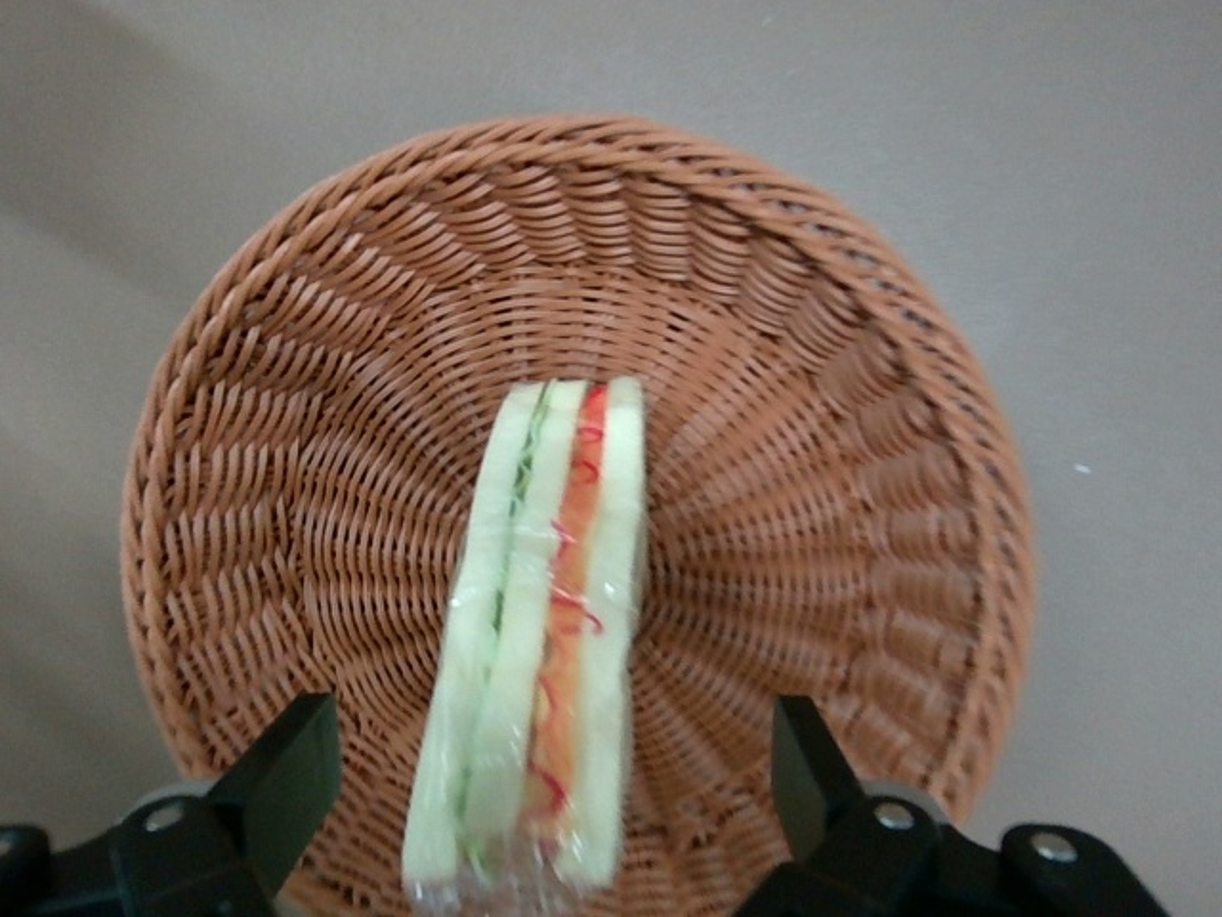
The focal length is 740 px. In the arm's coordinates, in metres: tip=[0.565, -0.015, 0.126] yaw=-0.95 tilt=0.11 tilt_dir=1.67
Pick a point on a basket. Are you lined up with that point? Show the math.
Basket: pixel (821, 440)
Where the gripper would land: (577, 663)
Error right in the picture ~ 0.076 m
Error up in the picture ~ 0.050 m
Picture right, in the arm's axes = (cos(yaw), sin(yaw)) = (cos(-0.95), sin(-0.95)) = (0.582, -0.813)
Picture up, in the arm's axes = (-sin(yaw), cos(yaw)) = (0.813, 0.582)
Move = error right * picture right + error up * picture up = 0.076 * (0.582, -0.813) + 0.050 * (0.813, 0.582) = (0.085, -0.033) m
New position = tip + move = (0.565, -0.015) + (0.085, -0.033) = (0.650, -0.048) m
Length of the move = sqrt(0.085**2 + (-0.033)**2) = 0.091 m
Lined up (within 0.02 m)? 0.091 >= 0.02, so no
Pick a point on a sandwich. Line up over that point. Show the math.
Sandwich: pixel (545, 631)
Where the gripper would land: (577, 663)
Error right in the picture ~ -0.008 m
Error up in the picture ~ 0.007 m
Picture right, in the arm's axes = (cos(yaw), sin(yaw)) = (cos(-0.95), sin(-0.95)) = (0.582, -0.813)
Picture up, in the arm's axes = (-sin(yaw), cos(yaw)) = (0.813, 0.582)
Move = error right * picture right + error up * picture up = -0.008 * (0.582, -0.813) + 0.007 * (0.813, 0.582) = (0.001, 0.011) m
New position = tip + move = (0.565, -0.015) + (0.001, 0.011) = (0.566, -0.004) m
Length of the move = sqrt(0.001**2 + 0.011**2) = 0.011 m
Lined up before the move (within 0.02 m)? 0.011 < 0.02, so yes
